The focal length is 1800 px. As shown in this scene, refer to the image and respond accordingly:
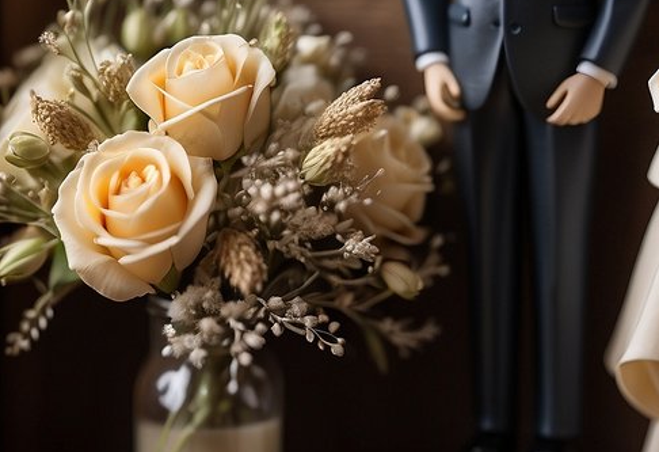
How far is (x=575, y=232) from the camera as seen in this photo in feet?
3.31

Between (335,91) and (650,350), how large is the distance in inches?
9.4

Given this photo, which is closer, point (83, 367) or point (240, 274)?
point (240, 274)

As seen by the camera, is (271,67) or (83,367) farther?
(83,367)

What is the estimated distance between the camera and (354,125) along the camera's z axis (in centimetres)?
93

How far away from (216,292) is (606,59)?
0.25 metres

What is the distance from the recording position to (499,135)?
1.01 metres

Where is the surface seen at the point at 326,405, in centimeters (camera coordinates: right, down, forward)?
(0, 11, 112)

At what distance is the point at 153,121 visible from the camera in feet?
3.01

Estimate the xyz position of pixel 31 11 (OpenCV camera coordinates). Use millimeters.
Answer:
(-173, -125, 1052)

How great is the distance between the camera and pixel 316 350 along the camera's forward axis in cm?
112

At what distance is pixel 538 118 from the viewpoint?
0.99m

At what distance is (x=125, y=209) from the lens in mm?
891

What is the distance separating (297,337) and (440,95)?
190 mm

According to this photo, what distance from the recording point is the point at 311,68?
39.8 inches

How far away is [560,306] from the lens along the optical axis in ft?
3.34

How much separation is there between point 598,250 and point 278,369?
21 centimetres

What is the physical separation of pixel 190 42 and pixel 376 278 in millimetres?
183

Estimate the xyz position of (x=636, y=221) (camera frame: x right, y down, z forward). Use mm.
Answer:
(182, -2, 1067)

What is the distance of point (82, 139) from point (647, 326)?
1.03 feet

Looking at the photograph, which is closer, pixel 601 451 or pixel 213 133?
pixel 213 133
